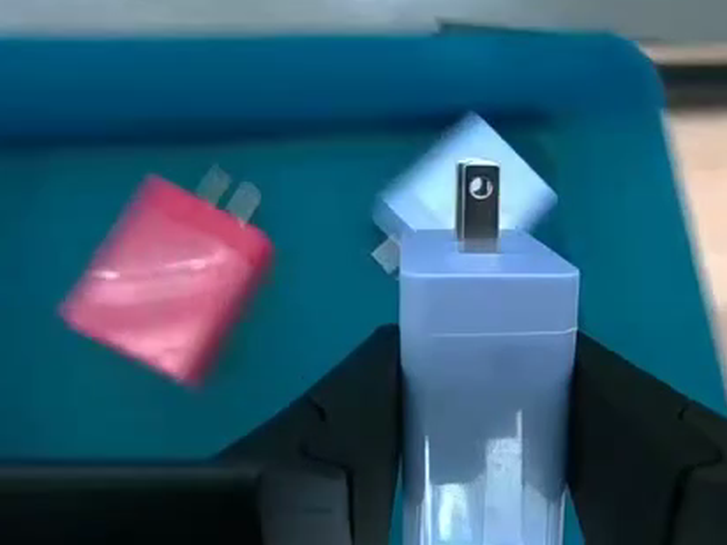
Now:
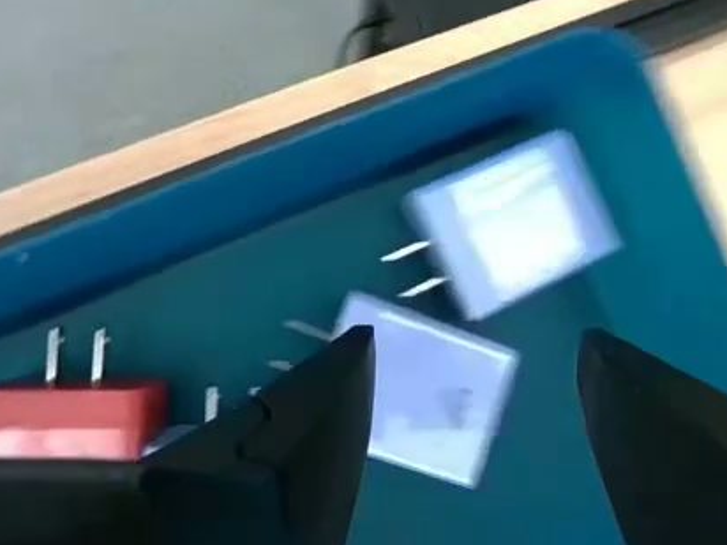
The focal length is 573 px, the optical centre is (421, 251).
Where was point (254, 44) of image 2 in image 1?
hidden
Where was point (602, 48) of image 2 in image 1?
[608, 53]
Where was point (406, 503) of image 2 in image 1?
hidden
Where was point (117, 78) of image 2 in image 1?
hidden
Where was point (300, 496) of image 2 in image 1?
on the gripper
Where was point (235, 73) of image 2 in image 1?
hidden
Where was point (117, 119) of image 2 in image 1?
hidden
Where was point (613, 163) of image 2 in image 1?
[601, 157]
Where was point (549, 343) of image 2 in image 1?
hidden
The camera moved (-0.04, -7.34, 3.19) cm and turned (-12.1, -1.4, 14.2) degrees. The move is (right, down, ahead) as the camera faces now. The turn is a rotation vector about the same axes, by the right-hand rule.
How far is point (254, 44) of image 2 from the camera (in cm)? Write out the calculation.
Same point in image 1: hidden, so can't triangulate
Depth by eye: about 101.4 cm
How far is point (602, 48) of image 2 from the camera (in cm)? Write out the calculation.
Same point in image 1: (608, 53)
Lens distortion: small
With the camera's turn undone = (608, 53) rotated by (12.1, 1.4, -14.2) degrees = (569, -146)
Disparity in y = -146 - 48 = -194 px
Pixels from centre = -146 - 251 = -397 px
Depth = (focal length * move down - pixels from centre * move ahead) / disparity = (573 * (-7.34) - (-397) * 3.19) / (-194) = (-4205.82 - (-1266.43)) / (-194) = -2939.39 / (-194) = 15.2 cm
